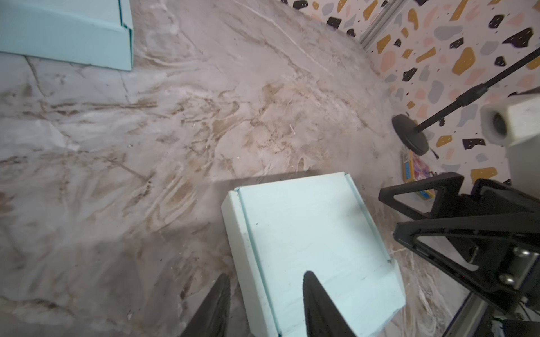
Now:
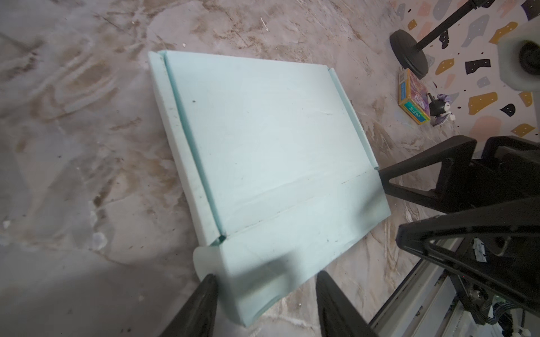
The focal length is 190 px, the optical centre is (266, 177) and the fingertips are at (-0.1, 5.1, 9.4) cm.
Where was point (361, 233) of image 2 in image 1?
[381, 325]
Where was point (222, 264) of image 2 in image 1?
out of view
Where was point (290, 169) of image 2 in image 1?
[322, 272]
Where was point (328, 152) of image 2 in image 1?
[349, 252]
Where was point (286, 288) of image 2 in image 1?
out of view
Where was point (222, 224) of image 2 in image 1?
[278, 325]
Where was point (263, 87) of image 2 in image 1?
[301, 201]
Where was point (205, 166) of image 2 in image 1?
[266, 277]
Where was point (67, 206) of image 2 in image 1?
[164, 300]
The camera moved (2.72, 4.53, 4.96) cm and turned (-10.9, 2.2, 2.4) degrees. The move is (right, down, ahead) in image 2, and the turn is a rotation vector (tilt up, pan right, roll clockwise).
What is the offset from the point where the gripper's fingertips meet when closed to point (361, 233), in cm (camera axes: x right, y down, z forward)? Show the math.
Same point in image 1: (381, 325)
Lens distortion: small, but non-square pixels can throw off triangulation
Depth by eye ≈ 14.2 cm
Right of the camera ≈ 7.1 cm
Down from the camera ≈ 3.9 cm
Offset = (right, down, depth) − fingertips = (7.1, 3.9, 14.2) − (-0.1, 5.1, 9.4) = (7.2, -1.2, 4.8) cm
Is that point where the fingertips would close? no
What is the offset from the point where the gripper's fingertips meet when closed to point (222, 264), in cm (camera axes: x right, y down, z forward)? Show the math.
Same point in image 1: out of view, so can't triangulate
Depth by eye ≈ 8.9 cm
Right of the camera ≈ -2.1 cm
Down from the camera ≈ 3.8 cm
Offset = (right, down, depth) − fingertips = (-2.1, 3.8, 8.9) − (-0.1, 5.1, 9.4) = (-2.0, -1.3, -0.5) cm
Is that point where the fingertips would close? maybe
